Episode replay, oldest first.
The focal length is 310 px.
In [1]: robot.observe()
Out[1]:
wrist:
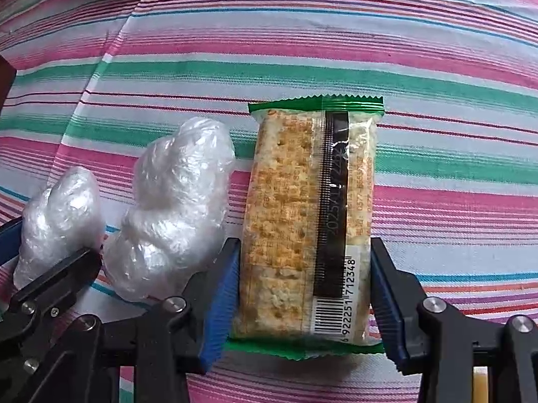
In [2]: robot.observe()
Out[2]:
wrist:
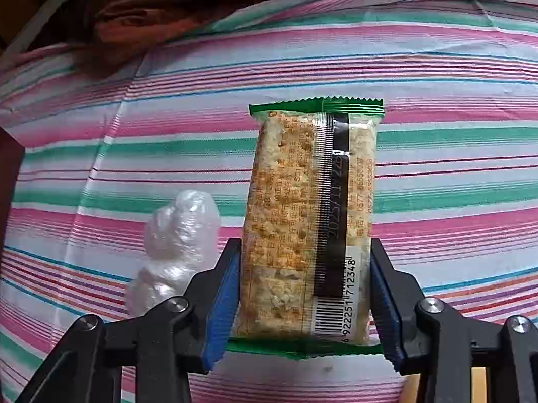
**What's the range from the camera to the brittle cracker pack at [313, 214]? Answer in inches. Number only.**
4.3

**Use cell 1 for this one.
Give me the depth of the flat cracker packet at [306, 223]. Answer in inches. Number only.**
4.3

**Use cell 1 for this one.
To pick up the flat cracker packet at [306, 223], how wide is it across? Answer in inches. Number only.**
1.8

